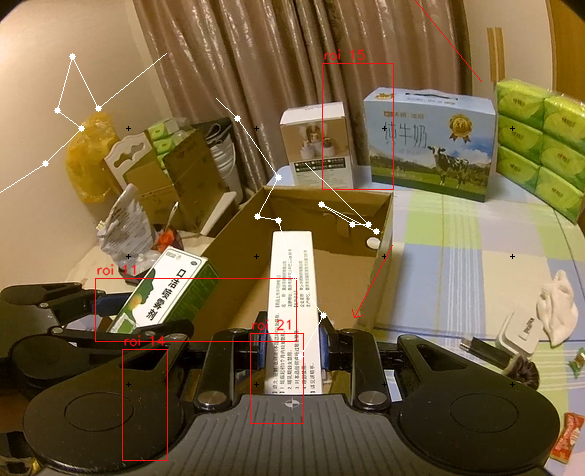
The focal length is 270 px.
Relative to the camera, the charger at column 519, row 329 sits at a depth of 25.5 centimetres.
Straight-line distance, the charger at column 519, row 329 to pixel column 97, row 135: 171.9 centimetres.
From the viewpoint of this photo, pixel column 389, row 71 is 106.1 centimetres away.
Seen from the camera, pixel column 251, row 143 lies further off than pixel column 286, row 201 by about 112.0 centimetres.
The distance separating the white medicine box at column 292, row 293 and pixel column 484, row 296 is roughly 36.0 centimetres.
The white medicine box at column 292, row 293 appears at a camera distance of 13.4 centimetres.
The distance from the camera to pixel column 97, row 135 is 107.5 centimetres.
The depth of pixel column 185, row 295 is 19.8 centimetres.
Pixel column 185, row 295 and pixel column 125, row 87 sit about 185.6 centimetres from each other.
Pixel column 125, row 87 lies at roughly 129.4 centimetres from the camera.
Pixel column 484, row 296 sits 33.8 centimetres from the camera.
